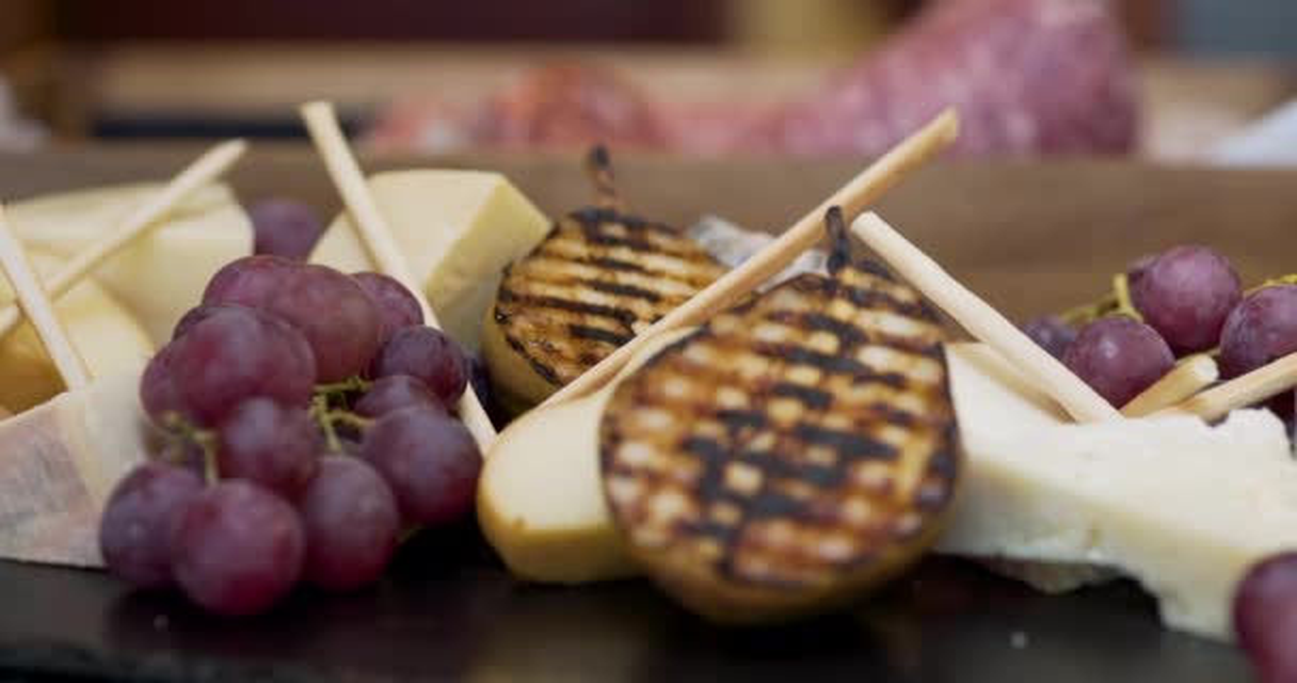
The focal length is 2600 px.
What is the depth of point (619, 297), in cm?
52.9
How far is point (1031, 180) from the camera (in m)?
0.757
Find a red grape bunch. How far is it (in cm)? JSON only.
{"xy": [293, 440], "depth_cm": 44.1}
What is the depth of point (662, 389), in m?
0.441
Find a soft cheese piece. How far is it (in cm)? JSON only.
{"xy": [555, 491], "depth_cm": 45.2}
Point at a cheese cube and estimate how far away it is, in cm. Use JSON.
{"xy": [446, 237], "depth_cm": 55.9}
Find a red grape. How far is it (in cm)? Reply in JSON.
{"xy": [239, 363], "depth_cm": 44.5}
